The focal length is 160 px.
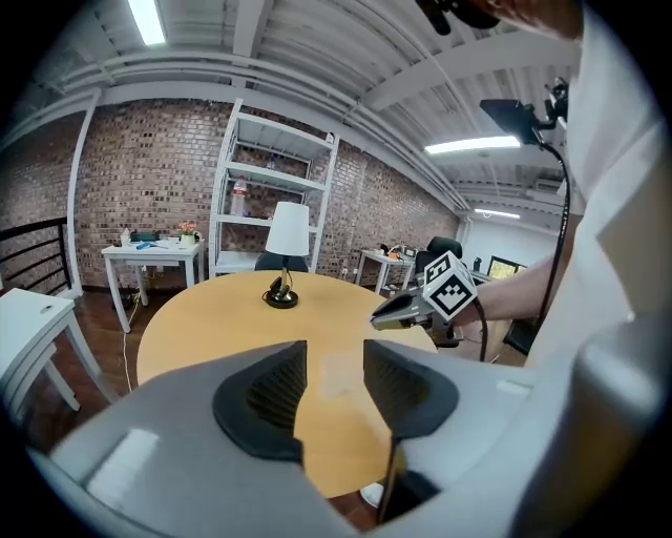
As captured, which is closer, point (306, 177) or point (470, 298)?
point (470, 298)

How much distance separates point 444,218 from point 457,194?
3.169ft

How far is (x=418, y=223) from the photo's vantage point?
11.939 feet

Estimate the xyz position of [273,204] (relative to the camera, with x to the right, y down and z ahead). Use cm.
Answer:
(-80.3, -80.7, 186.0)

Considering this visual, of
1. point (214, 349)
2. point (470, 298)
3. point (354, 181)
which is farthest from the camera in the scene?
point (354, 181)

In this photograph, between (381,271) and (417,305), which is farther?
(381,271)

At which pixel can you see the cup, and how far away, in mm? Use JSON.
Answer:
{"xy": [336, 375], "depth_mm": 339}

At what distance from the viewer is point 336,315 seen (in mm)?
603

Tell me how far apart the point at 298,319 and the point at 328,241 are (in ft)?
6.725

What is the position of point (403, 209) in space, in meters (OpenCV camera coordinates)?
(1.468, -1.273, 3.204)

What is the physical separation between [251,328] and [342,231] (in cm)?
231.0

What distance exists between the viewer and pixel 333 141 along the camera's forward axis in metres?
1.355

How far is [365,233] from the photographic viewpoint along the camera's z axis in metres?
2.847

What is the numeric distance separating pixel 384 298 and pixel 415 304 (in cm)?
60.1

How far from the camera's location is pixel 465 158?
229.9 centimetres

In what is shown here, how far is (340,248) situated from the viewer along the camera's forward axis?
265.6 centimetres

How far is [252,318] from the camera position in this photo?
477 millimetres

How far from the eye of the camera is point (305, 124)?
5.550ft
